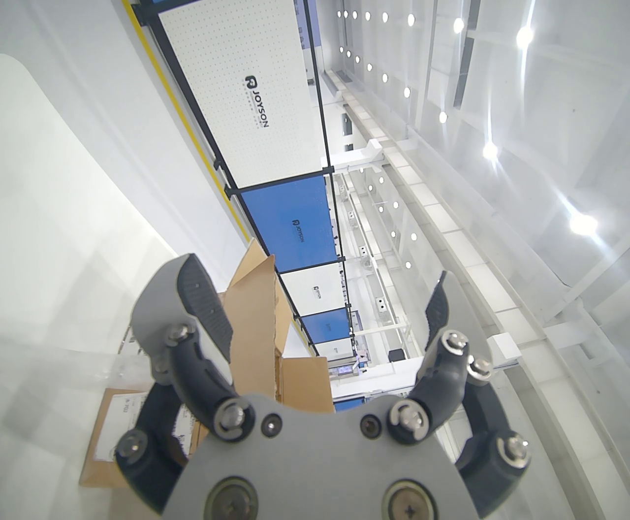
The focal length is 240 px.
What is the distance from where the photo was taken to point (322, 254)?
323.8cm

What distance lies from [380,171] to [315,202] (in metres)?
5.83

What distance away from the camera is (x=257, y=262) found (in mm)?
451

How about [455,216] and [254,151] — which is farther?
[455,216]

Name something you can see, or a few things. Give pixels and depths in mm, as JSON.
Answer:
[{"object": "box", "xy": [261, 315], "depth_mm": 276}]

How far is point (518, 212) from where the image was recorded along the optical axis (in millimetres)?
4243

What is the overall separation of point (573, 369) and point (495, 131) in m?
4.50

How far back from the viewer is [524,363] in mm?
3991

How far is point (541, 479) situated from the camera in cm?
371.9

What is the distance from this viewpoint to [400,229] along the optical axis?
7.55 metres

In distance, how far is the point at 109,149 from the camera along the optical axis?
107.9 cm

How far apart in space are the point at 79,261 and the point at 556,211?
5318mm

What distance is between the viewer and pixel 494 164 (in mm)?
4495

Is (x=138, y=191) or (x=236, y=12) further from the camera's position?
(x=236, y=12)

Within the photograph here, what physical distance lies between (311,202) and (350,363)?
486.9 centimetres

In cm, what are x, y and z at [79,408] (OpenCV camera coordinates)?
(-29.7, 18.2, 26.3)

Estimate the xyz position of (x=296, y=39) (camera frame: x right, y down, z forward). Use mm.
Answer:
(-191, -1620, 1645)

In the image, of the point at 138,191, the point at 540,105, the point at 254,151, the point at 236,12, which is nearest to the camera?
the point at 138,191
